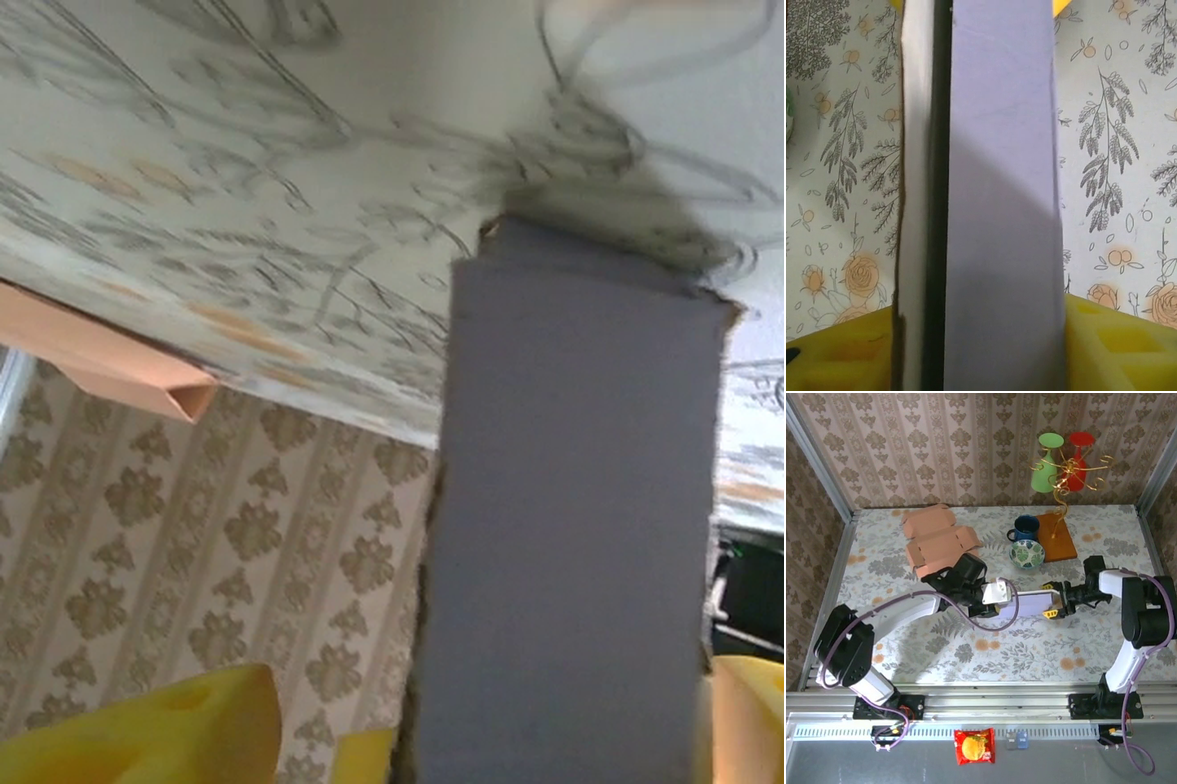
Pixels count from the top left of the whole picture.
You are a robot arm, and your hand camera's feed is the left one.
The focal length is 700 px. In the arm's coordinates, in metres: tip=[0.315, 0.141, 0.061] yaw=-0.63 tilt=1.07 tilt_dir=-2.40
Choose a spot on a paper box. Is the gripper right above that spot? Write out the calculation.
Paper box: pixel (576, 588)
Spot straight below the gripper: (612, 314)
Offset right in the image ≈ 0.002 m
Offset up in the image ≈ 0.025 m, after correcting for the viewing angle (in raw pixels, the point is below the landing spot)
Image right, in the arm's axes = (cos(yaw), sin(yaw)) = (cos(-0.63), sin(-0.63)) = (0.808, -0.589)
Image up, in the arm's axes = (-sin(yaw), cos(yaw)) = (0.589, 0.808)
Move = offset right × image right + offset up × image up = 0.002 × (0.808, -0.589) + 0.025 × (0.589, 0.808) = (0.016, 0.019) m
Target = tip + move = (0.315, 0.141) + (0.016, 0.019) = (0.331, 0.160) m
Distance to move = √(0.016² + 0.019²) = 0.025 m
Lined up (within 0.02 m)? 0.025 ≥ 0.02, so no
